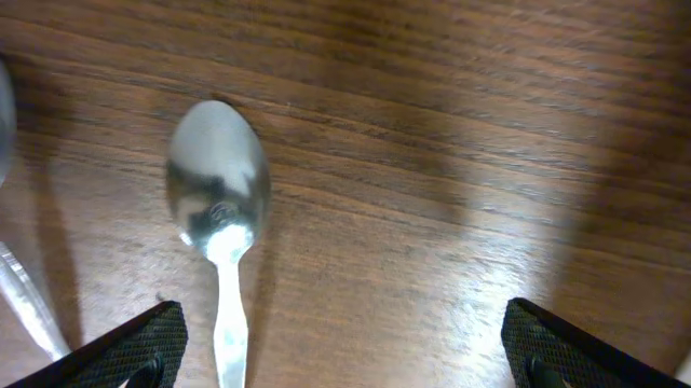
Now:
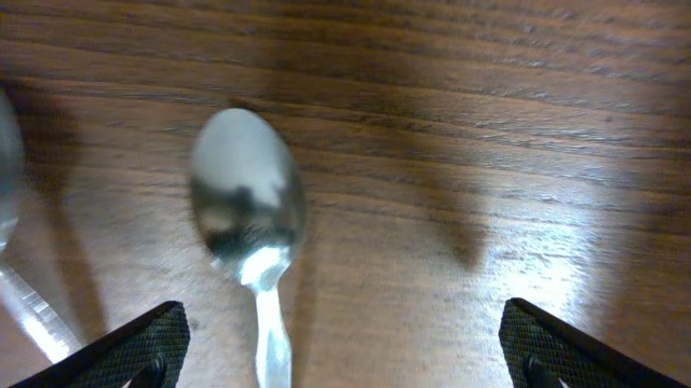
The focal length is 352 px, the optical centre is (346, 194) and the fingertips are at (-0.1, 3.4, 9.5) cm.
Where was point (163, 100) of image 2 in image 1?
[151, 87]
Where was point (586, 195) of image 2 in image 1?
[521, 209]
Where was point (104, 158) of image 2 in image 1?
[92, 135]
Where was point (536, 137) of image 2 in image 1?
[478, 152]
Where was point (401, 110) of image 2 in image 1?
[361, 117]
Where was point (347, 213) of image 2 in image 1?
[309, 206]
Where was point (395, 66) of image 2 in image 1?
[360, 78]
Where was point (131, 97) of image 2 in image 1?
[122, 82]
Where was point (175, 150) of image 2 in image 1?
[157, 133]
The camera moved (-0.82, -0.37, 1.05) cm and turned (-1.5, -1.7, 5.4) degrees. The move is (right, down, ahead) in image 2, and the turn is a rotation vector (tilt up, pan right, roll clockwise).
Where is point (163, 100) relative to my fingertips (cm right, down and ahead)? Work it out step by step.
Match in image 1: (151, 87)
Lens distortion: small
With the camera's turn undone = (151, 87) rotated by (1.5, 1.7, -5.4) degrees = (154, 97)
Shift in x = 154 - 163 = -9 px, too small to triangulate
Depth: about 8.5 cm
Right of the camera = (x - centre x) * depth / focal length = (163 - 346) * 8.5 / 352 = -4.4 cm
Down from the camera = (y - centre y) * depth / focal length = (100 - 194) * 8.5 / 352 = -2.3 cm
Offset = (right, down, depth) - fingertips = (-4.4, -2.3, 8.5) - (-0.1, 3.4, 9.5) = (-4.3, -5.7, -1.0) cm
Is that point where the fingertips would close? no
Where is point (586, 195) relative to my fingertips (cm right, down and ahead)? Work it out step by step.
Match in image 1: (521, 209)
Lens distortion: small
With the camera's turn undone = (521, 209) rotated by (1.5, 1.7, -5.4) degrees = (534, 183)
Shift in x = 534 - 586 = -52 px
Pixels from centre = 534 - 346 = 188 px
Depth = (focal length * move right - pixels from centre * move ahead) / shift = (352 * (-0.82) - 188 * 1.05) / (-52) = (-288.64 - 197.4) / (-52) = -486.04 / (-52) = 9.3 cm
Right of the camera = (x - centre x) * depth / focal length = (586 - 346) * 9.3 / 352 = 6.3 cm
Down from the camera = (y - centre y) * depth / focal length = (195 - 194) * 9.3 / 352 = 0.0 cm
Offset = (right, down, depth) - fingertips = (6.3, 0.0, 9.3) - (-0.1, 3.4, 9.5) = (6.4, -3.4, -0.2) cm
Is that point where the fingertips would close? no
